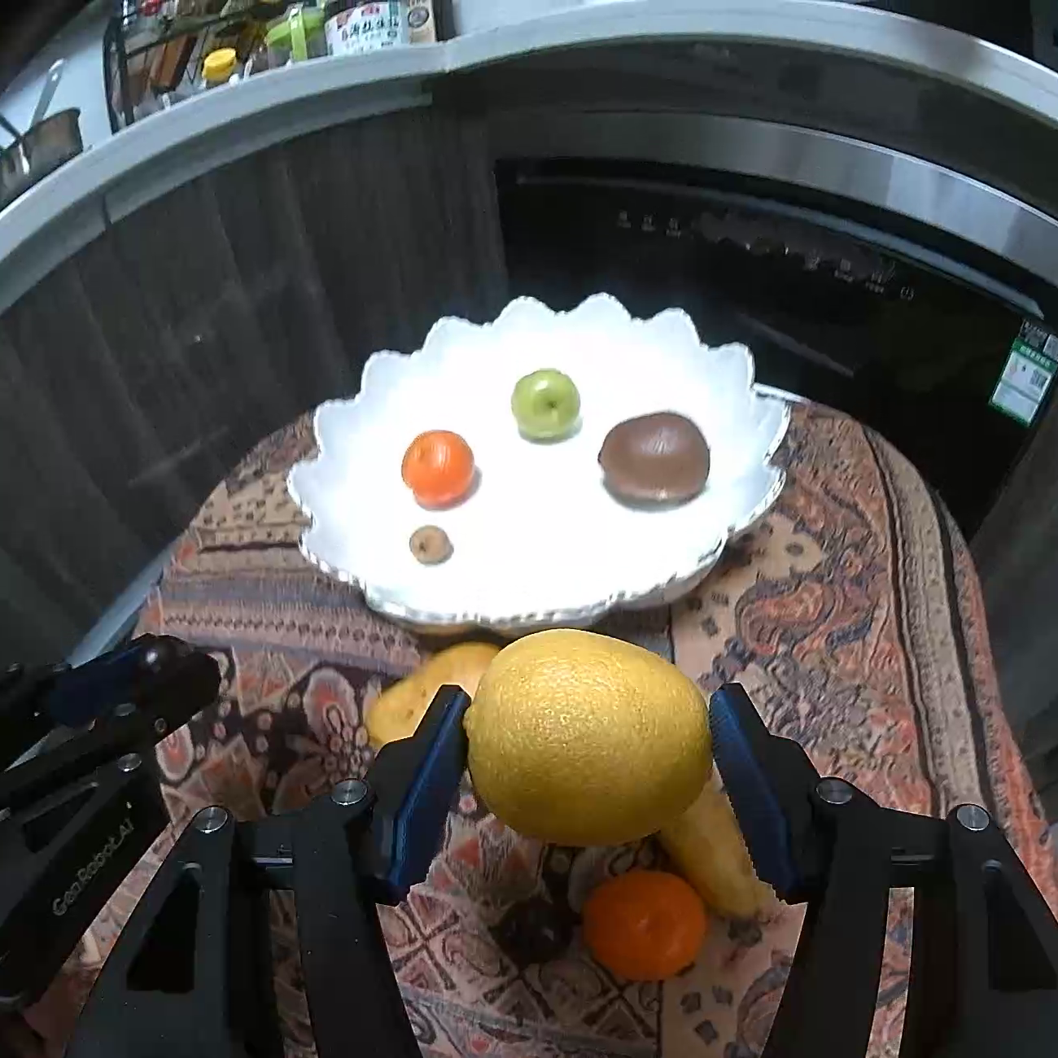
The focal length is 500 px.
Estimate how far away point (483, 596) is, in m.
0.264
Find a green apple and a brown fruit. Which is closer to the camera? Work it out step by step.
Green apple: pixel (544, 404), depth: about 31.6 cm
Brown fruit: pixel (653, 455), depth: about 26.8 cm
Depths: 26.8 < 31.6
Answer: brown fruit
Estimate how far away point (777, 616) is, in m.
0.254
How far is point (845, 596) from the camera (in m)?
0.258
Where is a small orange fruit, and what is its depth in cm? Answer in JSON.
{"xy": [437, 468], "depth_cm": 28.7}
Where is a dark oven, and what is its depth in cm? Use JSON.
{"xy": [787, 269], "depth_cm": 35.6}
